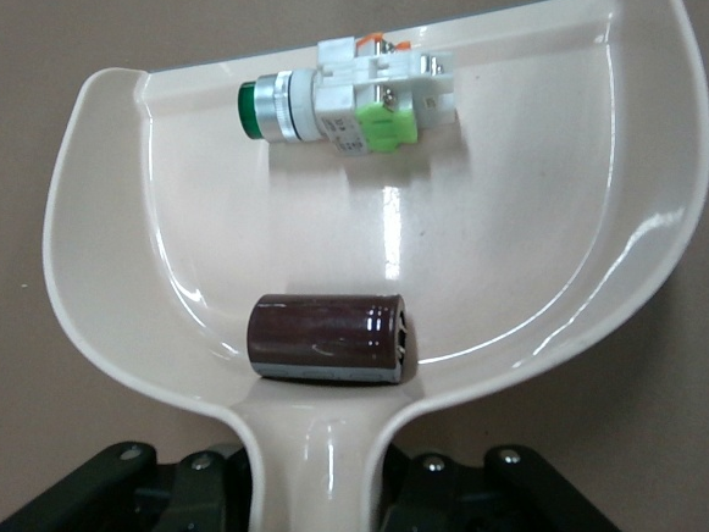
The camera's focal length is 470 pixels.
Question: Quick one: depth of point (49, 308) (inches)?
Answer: Somewhere near 10 in.

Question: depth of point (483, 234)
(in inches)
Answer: It's about 6 in away.

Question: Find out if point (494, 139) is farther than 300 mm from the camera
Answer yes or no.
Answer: No

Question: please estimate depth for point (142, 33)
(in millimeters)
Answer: It's roughly 295 mm from the lens.

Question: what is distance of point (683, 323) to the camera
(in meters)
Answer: Looks like 0.18 m.

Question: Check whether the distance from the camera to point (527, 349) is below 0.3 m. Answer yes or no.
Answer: Yes

